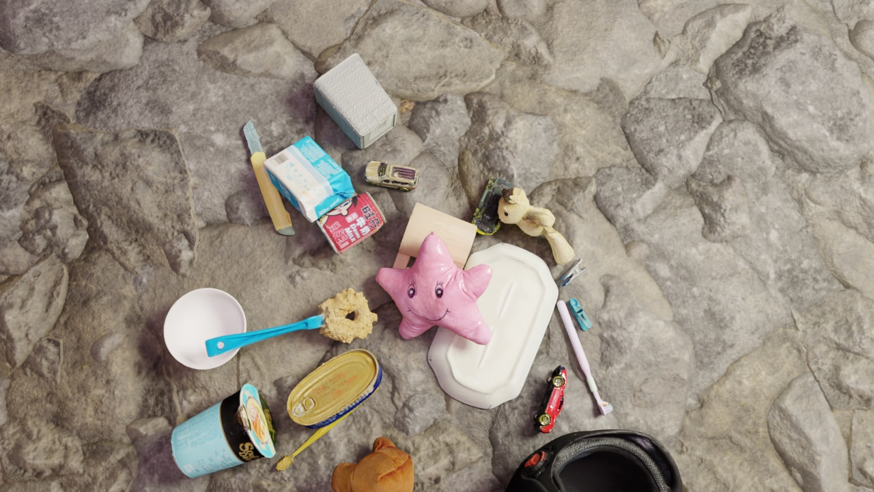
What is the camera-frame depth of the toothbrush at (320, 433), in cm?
95.1
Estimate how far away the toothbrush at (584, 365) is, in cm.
99.5
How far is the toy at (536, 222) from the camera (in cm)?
99.7
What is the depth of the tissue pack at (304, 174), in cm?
98.4
